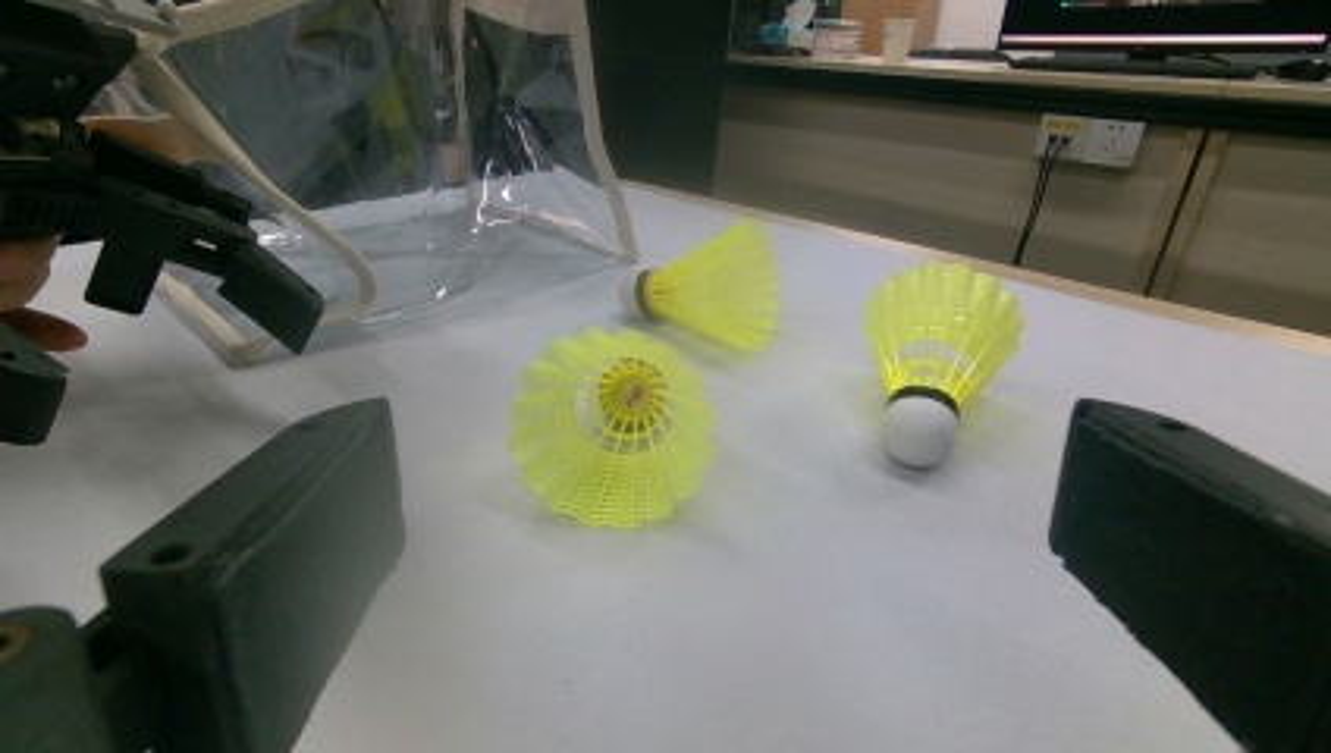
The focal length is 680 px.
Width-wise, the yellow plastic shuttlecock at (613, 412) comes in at 64 mm.
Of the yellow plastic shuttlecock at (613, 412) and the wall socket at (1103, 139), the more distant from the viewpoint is the wall socket.
